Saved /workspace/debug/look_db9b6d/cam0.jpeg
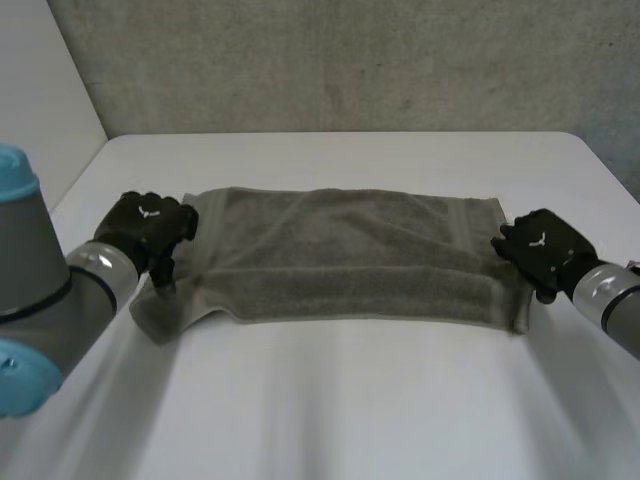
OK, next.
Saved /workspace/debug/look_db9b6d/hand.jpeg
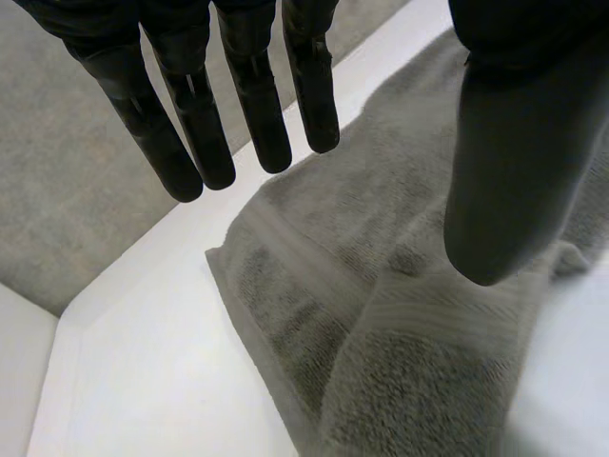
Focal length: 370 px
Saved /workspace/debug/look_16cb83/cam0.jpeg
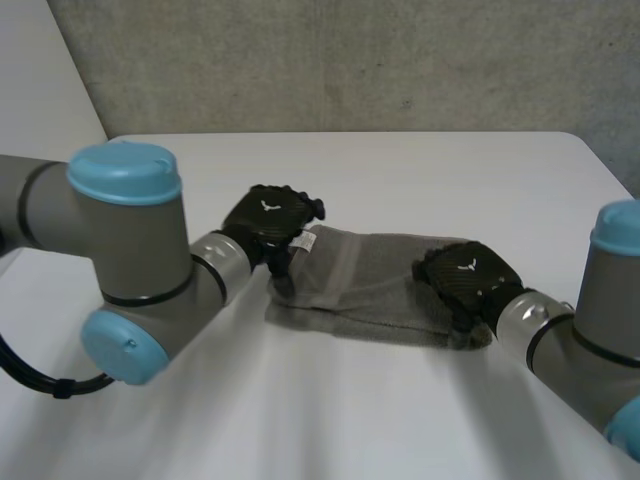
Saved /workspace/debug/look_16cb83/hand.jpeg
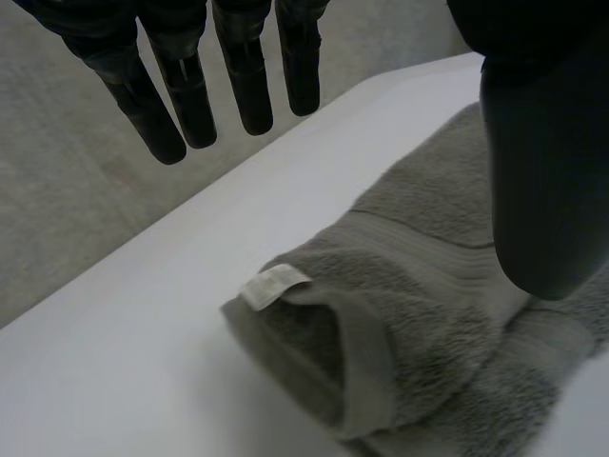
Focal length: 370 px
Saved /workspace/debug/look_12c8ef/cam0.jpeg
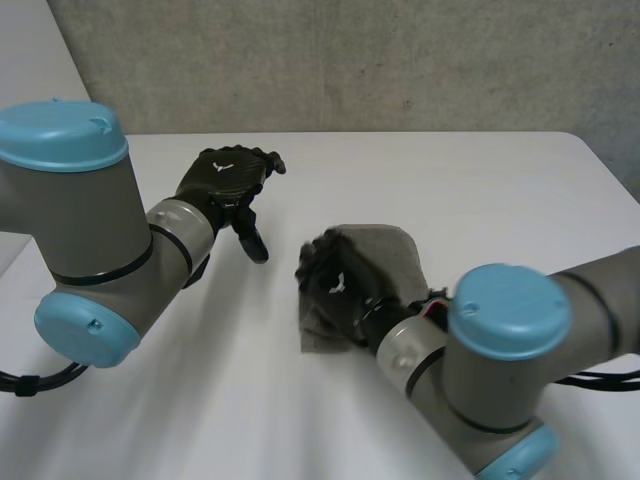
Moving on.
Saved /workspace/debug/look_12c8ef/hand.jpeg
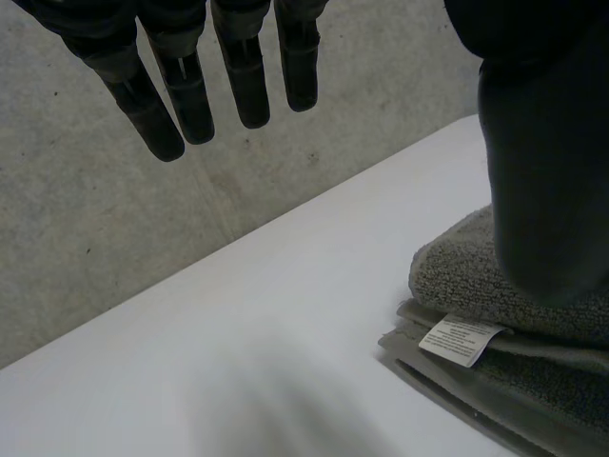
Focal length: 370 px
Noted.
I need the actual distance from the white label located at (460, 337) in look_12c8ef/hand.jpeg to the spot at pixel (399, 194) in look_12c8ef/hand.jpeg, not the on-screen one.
approximately 384 mm
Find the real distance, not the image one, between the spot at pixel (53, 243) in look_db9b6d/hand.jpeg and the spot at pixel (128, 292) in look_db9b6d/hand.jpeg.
approximately 205 mm
